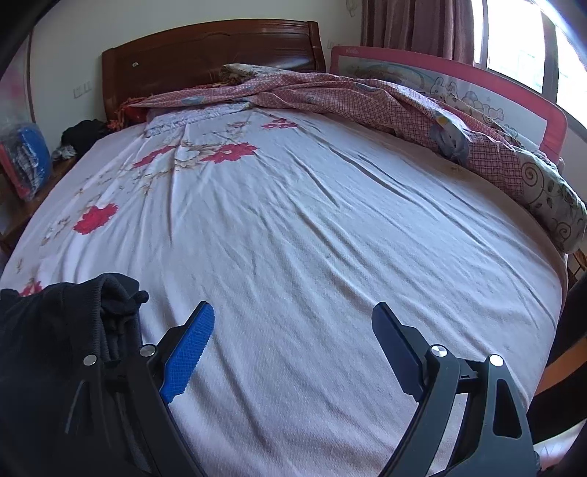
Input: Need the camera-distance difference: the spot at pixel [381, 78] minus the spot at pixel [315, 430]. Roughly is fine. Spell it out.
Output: One thousand thirty-nine millimetres
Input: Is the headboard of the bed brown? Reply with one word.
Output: Yes
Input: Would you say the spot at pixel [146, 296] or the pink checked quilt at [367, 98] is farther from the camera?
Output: The pink checked quilt at [367, 98]
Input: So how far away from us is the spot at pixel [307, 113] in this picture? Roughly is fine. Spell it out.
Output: Six hundred fifty-eight millimetres
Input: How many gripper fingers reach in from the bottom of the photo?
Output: Two fingers
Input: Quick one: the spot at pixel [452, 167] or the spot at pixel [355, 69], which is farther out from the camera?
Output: The spot at pixel [355, 69]
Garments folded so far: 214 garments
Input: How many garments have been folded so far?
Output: So far, 214 garments have been folded.
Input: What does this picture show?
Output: It shows a bed with a pale flowered sheet, a bunched-up patterned cover and a dark wooden headboard, with dark clothing on the left and two gripper fingers at the bottom.
